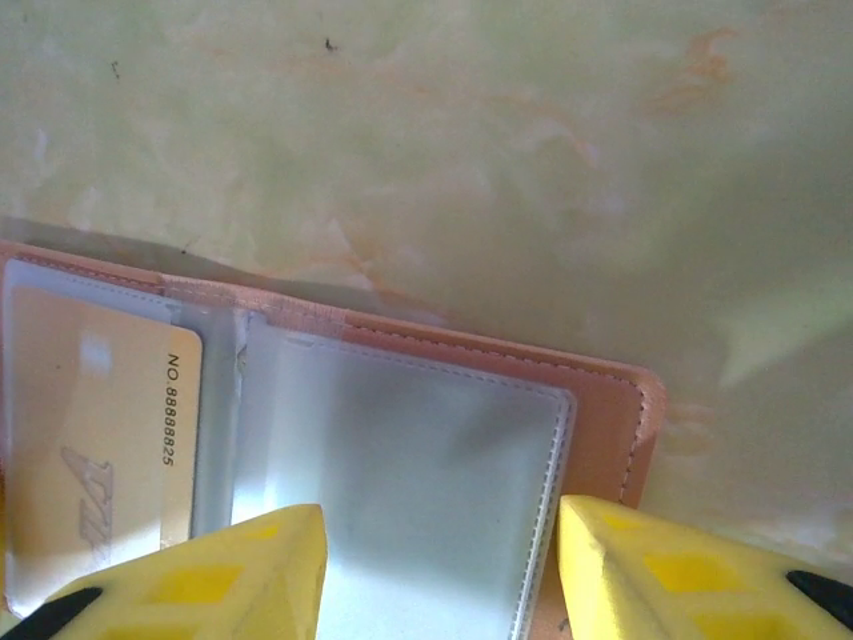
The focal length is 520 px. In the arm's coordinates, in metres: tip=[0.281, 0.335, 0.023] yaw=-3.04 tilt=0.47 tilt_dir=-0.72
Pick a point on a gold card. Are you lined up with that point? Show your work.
Gold card: at (100, 454)
Spot straight below the gripper: (449, 510)
Error right in the picture ≈ -0.082 m
Error up in the picture ≈ 0.004 m
Picture right, in the arm's axes = (cos(yaw), sin(yaw)) = (cos(-3.04), sin(-3.04)) = (-0.995, -0.101)
Picture up, in the arm's axes = (-sin(yaw), cos(yaw)) = (0.101, -0.995)
Move = error right × picture right + error up × picture up = -0.082 × (-0.995, -0.101) + 0.004 × (0.101, -0.995) = (0.082, 0.004) m
Goal = tip + move = (0.281, 0.335) + (0.082, 0.004) = (0.363, 0.339) m
Distance to move = √(0.082² + 0.004²) = 0.082 m
Lined up (within 0.02 m)? 0.082 ≥ 0.02, so no
